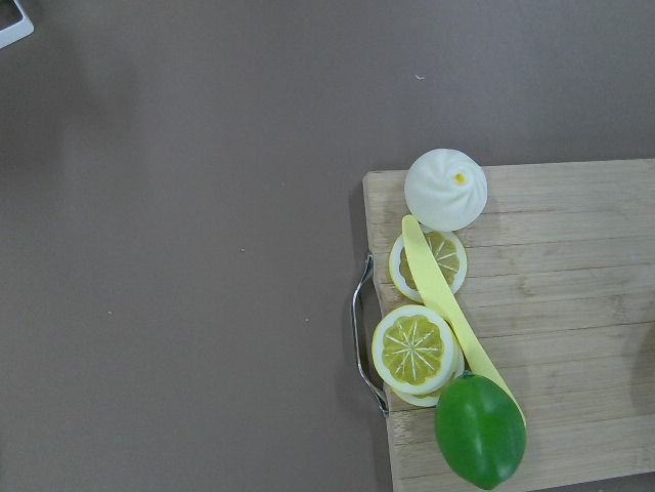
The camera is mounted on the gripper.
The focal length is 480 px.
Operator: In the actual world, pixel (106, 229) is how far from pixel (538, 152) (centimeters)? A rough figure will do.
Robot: 35 centimeters.
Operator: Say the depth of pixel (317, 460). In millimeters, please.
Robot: 335 millimeters.
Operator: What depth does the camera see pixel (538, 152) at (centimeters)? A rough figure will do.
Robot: 40 centimeters.
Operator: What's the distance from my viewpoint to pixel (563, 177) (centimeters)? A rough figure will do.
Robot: 38 centimeters.
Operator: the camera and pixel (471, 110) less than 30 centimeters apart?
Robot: No.
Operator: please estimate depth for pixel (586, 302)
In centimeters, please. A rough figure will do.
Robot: 37 centimeters.
